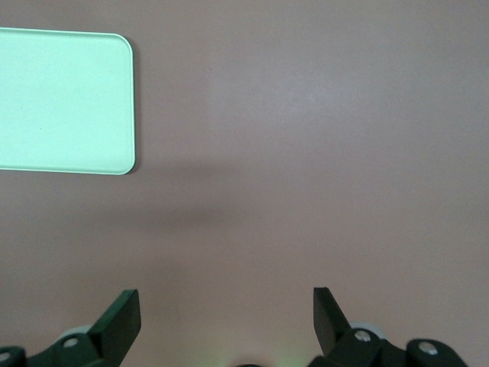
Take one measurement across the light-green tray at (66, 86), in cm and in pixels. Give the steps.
Real size ≈ 26.8 cm
Opposite edges: (67, 31), (67, 171)
Size in the image = 171 - 31 = 140 px
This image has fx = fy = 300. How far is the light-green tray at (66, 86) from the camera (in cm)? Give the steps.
Distance from the camera = focal length * real size / size in the image = 300 * 26.8 / 140 = 57.4 cm
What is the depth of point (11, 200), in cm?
62.2
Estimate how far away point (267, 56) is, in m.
0.557
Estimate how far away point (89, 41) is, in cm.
55.3
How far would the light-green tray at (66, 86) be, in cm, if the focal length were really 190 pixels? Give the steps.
Distance from the camera = focal length * real size / size in the image = 190 * 26.8 / 140 = 36.4 cm
